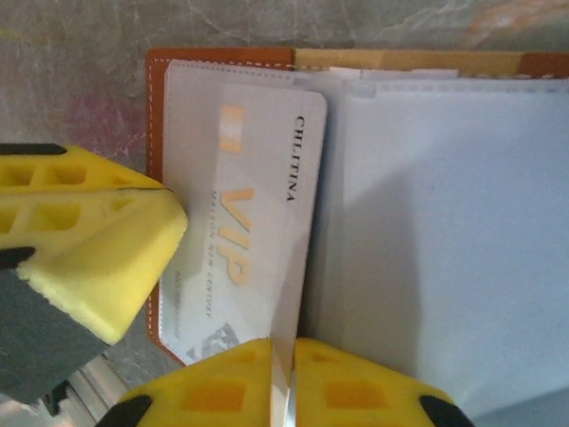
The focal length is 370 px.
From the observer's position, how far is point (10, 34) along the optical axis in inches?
7.85

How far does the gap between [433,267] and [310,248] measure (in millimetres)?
29

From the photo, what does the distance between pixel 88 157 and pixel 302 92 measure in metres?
0.066

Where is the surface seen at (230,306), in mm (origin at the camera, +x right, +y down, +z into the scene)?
(-15, 26, 105)

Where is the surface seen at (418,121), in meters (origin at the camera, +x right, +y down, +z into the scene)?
(0.025, -0.017, 0.068)

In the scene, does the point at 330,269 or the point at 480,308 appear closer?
the point at 480,308

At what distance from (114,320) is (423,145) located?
0.082m

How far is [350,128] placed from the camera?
0.077m

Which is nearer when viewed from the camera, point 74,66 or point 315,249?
point 315,249

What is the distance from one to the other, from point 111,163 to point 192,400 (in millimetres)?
71

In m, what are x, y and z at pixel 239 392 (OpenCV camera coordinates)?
(-0.008, 0.034, 0.070)

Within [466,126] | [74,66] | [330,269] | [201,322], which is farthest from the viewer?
[74,66]

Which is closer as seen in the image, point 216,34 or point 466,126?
point 466,126

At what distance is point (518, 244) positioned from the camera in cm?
6.1

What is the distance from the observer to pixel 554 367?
61 mm

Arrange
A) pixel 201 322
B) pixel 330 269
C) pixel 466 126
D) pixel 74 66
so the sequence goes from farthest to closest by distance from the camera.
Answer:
pixel 74 66
pixel 201 322
pixel 330 269
pixel 466 126

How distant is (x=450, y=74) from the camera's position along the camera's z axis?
64 millimetres

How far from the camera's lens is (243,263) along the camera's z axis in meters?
0.099

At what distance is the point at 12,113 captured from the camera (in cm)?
22.5

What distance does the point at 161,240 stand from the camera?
9.9 centimetres

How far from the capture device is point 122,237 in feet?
0.291

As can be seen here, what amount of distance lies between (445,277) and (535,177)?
0.075 ft

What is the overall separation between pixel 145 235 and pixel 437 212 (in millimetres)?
69
